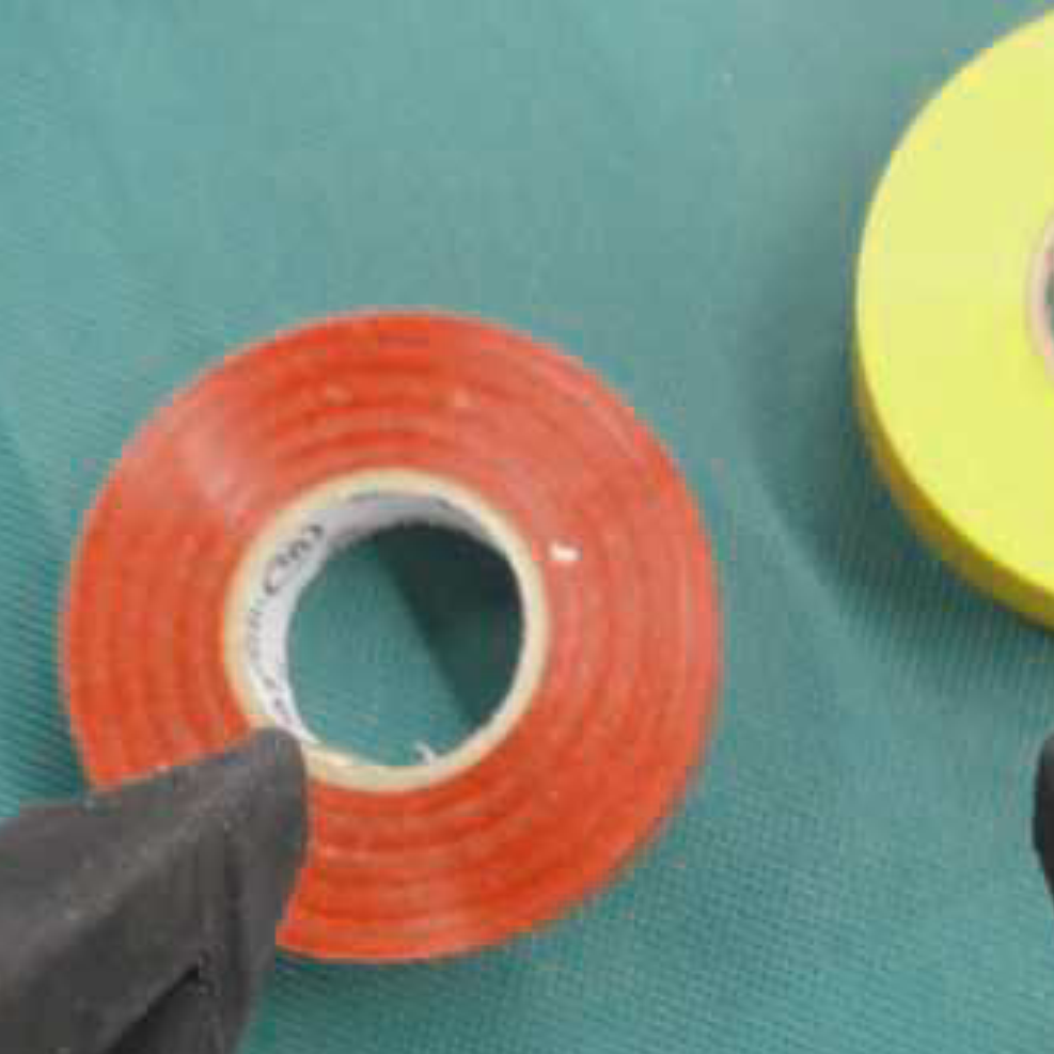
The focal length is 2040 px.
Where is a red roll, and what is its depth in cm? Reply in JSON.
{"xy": [347, 427], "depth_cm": 23.4}
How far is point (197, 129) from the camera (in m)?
0.260
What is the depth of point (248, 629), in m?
0.231
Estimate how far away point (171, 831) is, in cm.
13.6
